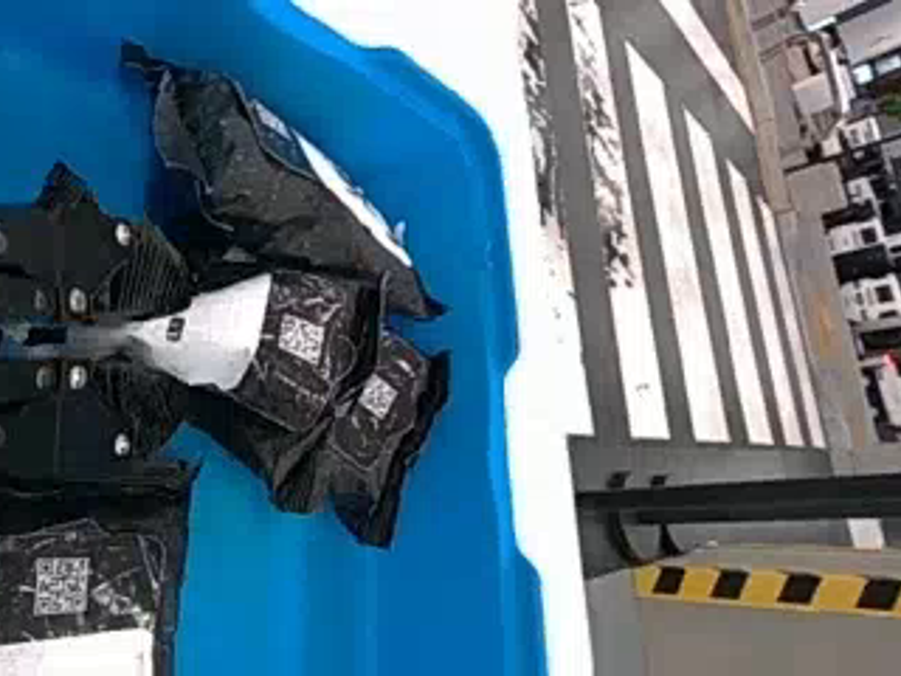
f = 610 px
Which is at a greater distance from the camera, the labelled black package near x=285, y=209 or the white label near x=63, y=573?
Answer:
labelled black package
